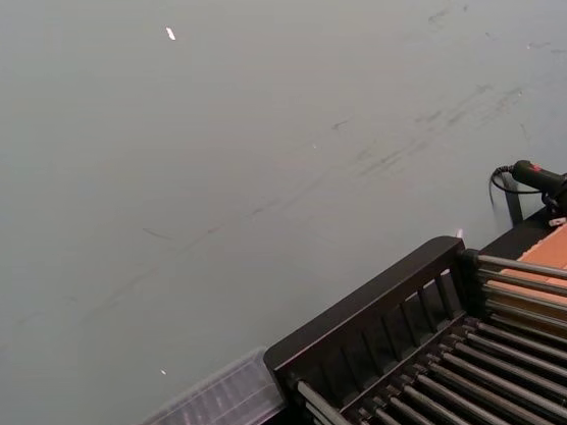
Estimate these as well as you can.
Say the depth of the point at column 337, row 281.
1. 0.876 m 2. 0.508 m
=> 2
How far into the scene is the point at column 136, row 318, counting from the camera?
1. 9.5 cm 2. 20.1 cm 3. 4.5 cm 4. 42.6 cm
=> 4
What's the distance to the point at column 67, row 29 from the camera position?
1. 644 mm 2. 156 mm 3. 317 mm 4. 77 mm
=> 3
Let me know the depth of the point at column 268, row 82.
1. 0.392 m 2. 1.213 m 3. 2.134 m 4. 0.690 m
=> 1
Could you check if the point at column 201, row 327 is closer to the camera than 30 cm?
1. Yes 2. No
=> 2
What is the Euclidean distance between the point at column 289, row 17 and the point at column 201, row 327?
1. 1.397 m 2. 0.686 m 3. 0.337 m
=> 3
